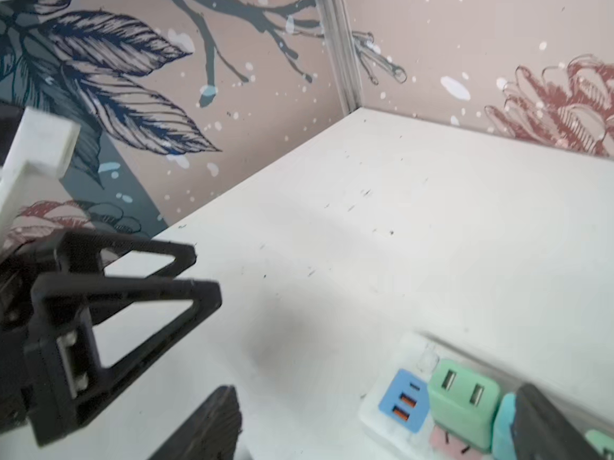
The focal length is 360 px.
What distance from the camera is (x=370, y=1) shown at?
0.64m

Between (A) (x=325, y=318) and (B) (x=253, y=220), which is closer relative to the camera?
(A) (x=325, y=318)

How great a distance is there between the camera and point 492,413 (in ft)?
0.64

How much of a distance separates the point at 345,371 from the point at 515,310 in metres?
0.17

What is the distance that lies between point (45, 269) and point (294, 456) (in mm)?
209

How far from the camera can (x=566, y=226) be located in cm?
35.6

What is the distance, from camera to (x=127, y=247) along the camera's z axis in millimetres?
292

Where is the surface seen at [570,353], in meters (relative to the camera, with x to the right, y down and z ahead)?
(0.218, 0.096, 0.268)

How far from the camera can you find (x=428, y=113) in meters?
0.67

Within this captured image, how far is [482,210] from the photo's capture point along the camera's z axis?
1.373 feet

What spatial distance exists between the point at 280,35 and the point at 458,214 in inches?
19.44

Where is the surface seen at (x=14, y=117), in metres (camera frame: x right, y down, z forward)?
(-0.140, -0.054, 0.203)

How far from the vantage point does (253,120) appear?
72.4 cm

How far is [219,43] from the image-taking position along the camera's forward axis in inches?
25.34

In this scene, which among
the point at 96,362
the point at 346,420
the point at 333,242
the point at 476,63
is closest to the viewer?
the point at 96,362

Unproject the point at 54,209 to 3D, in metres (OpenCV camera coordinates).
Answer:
(-0.361, -0.034, 0.610)

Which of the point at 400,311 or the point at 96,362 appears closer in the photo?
the point at 96,362

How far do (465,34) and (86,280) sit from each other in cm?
58.3

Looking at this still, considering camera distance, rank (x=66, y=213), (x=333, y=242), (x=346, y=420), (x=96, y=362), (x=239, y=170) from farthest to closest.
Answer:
(x=239, y=170) > (x=66, y=213) > (x=333, y=242) > (x=346, y=420) > (x=96, y=362)

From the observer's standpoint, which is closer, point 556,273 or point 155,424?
point 556,273

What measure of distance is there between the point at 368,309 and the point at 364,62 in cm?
56.1

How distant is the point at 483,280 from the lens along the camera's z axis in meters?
0.35

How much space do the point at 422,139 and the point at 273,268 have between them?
0.33 metres
